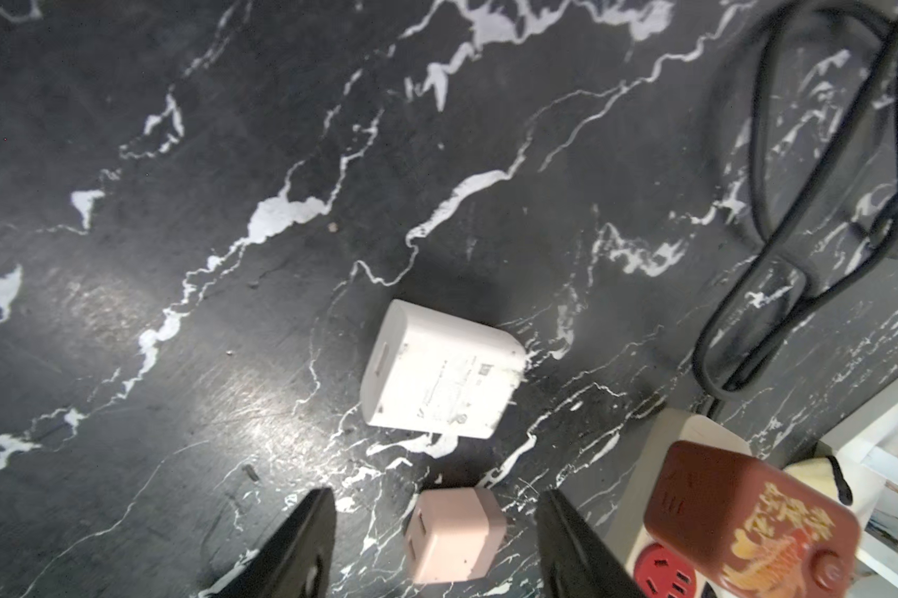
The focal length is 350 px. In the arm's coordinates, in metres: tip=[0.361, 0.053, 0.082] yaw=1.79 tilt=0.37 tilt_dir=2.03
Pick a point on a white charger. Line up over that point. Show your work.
White charger: pixel (443, 373)
Where the gripper would land: (395, 404)
Offset right in the image ≈ 0.020 m
Offset up in the image ≈ 0.009 m
Image right, in the arm's axes = (cos(yaw), sin(yaw)) = (cos(1.79), sin(1.79)) = (-0.217, 0.976)
Image up, in the arm's axes = (-sin(yaw), cos(yaw)) = (-0.976, -0.217)
Move = offset right × image right + offset up × image up = 0.020 × (-0.217, 0.976) + 0.009 × (-0.976, -0.217) = (-0.013, 0.018) m
New position = tip + move = (0.361, 0.053) + (-0.013, 0.018) = (0.348, 0.071) m
Distance to move = √((-0.013)² + 0.018²) = 0.022 m
Lined up already (within 0.02 m)? 0.022 ≥ 0.02, so no
